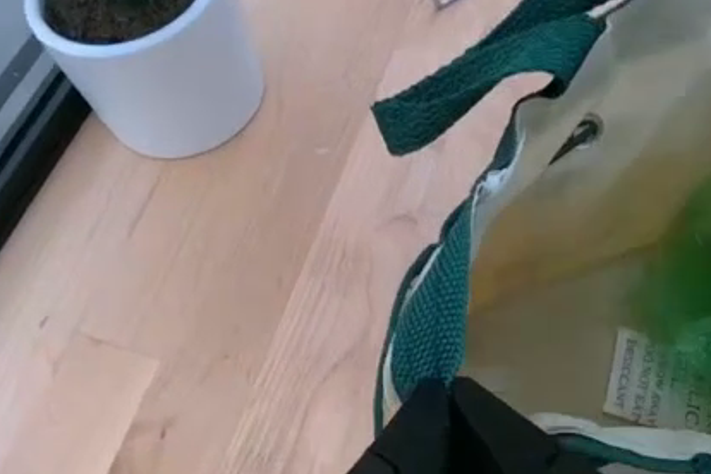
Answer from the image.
Compared with the fingertips, the white pot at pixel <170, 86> sits off to the side by 11.3 centimetres to the left.
The forward offset of the white pot from the gripper's fingertips along the gripper's axis is 18.2 centimetres.
Looking down the gripper's axis, the fingertips are behind the green strap at pixel <545, 36> by 3.6 centimetres.
The left-right offset of the green strap at pixel <545, 36> with respect to the end effector is 2.4 centimetres to the right.
